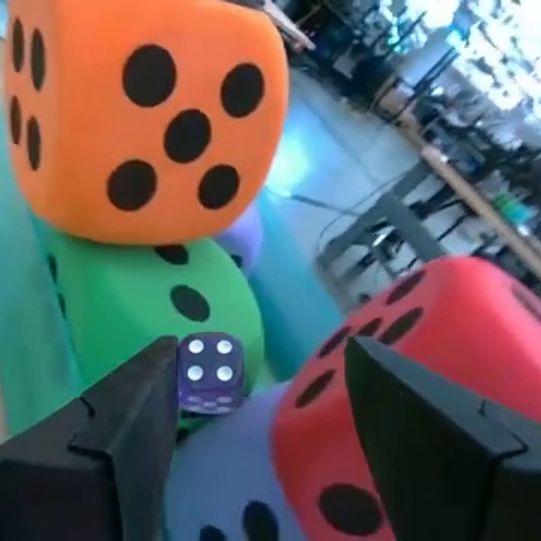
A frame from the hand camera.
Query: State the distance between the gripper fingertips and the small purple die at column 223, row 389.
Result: 1.6 centimetres
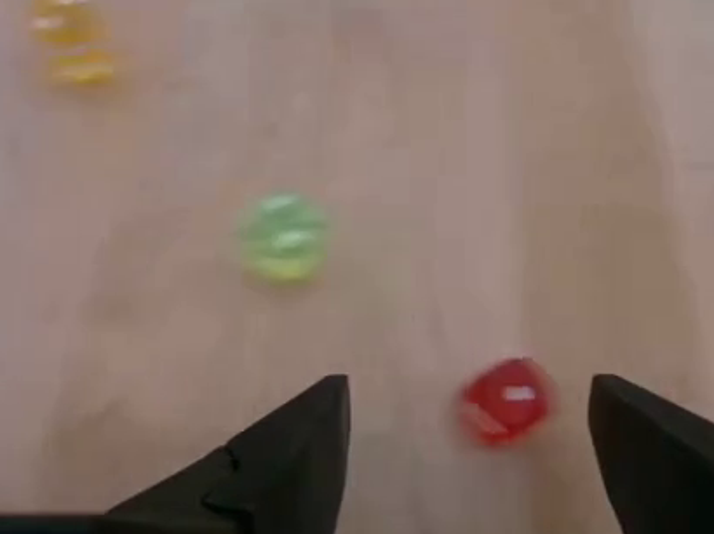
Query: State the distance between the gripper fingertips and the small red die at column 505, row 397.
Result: 0.9 centimetres
